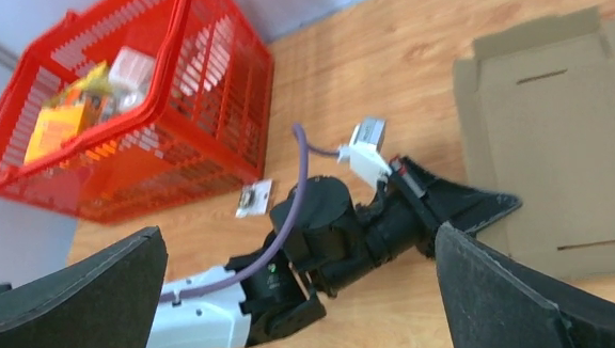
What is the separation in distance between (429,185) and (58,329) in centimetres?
40.9

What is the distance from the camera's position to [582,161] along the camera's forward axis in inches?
17.88

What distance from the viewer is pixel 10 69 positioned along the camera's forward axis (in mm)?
947

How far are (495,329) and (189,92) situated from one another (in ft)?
1.719

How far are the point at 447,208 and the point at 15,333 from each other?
1.366ft

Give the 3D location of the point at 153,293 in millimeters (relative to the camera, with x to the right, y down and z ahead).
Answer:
(-45, 35, 133)

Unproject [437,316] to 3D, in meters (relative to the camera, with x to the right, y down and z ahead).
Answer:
(0.132, 0.145, 0.464)

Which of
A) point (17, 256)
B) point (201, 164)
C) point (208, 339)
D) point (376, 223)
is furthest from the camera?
point (17, 256)

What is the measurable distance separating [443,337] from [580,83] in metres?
0.304

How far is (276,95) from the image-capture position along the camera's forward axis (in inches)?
30.07

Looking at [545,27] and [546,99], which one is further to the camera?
[545,27]

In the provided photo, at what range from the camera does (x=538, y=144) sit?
0.486 m

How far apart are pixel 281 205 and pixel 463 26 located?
15.27 inches

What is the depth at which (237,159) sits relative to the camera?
0.636 m

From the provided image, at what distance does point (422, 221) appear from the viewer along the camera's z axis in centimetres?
42.8

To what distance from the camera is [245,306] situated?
1.277ft

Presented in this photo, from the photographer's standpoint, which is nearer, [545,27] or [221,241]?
[545,27]

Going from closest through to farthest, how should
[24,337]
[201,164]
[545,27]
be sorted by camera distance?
1. [24,337]
2. [545,27]
3. [201,164]

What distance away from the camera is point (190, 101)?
0.565 meters

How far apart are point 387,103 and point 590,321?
0.570 m

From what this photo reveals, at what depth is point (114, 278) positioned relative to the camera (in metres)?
0.106

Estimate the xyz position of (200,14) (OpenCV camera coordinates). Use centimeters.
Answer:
(-14.4, -21.3, 61.2)

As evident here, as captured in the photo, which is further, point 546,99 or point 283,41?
point 283,41
